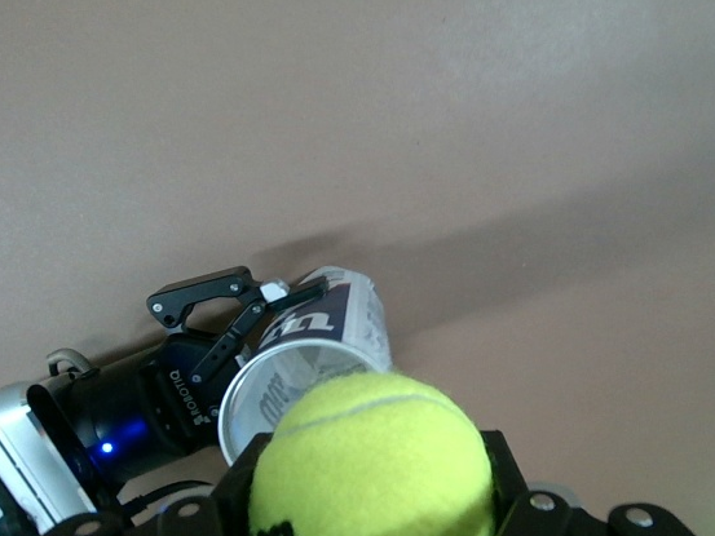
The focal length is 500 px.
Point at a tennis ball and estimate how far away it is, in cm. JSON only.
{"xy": [373, 475], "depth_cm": 11.2}
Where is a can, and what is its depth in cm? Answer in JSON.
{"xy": [329, 337], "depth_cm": 22.6}
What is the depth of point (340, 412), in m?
0.125
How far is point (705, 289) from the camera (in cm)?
44.3
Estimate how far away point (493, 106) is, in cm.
39.2
